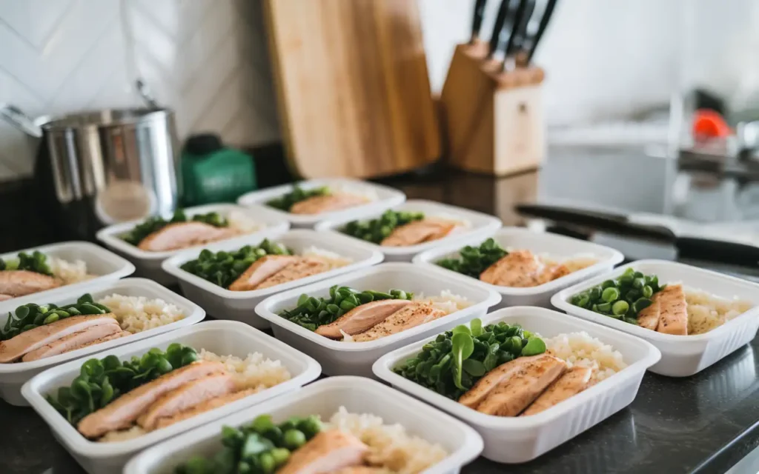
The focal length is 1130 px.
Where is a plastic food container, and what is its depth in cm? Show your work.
Position in the image: (324, 407)
Opposite edges: (127, 465), (470, 429)
Apparent span = √((470 − 127)² + (465 − 429)²) = 345 px
Actual span ≈ 20.4 cm
Distance = focal length × actual span ÷ apparent span = 1130 × 20.4 ÷ 345 = 66.8 cm
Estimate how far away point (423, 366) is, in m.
0.709
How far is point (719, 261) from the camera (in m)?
0.963
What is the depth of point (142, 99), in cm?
115.0
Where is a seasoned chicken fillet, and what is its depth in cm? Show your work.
Position in the image: (361, 318)
Opposite edges: (317, 334), (408, 301)
Apparent span = √((408 − 317)² + (334 − 301)²) = 97 px
Actual span ≈ 6.8 cm
Distance = focal length × actual span ÷ apparent span = 1130 × 6.8 ÷ 97 = 79.2 cm
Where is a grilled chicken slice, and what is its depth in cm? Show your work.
Position in the image: (142, 399)
Opposite edges: (80, 432), (219, 362)
Apparent span = √((219 − 80)² + (432 − 362)²) = 156 px
Actual span ≈ 9.4 cm
Distance = focal length × actual span ÷ apparent span = 1130 × 9.4 ÷ 156 = 68.1 cm
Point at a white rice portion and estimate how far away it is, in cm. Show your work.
Position in the image: (388, 443)
Opposite edges: (333, 417), (436, 463)
Apparent span = √((436 − 333)² + (463 − 417)²) = 113 px
Actual span ≈ 6.4 cm
Distance = focal length × actual span ÷ apparent span = 1130 × 6.4 ÷ 113 = 64.0 cm
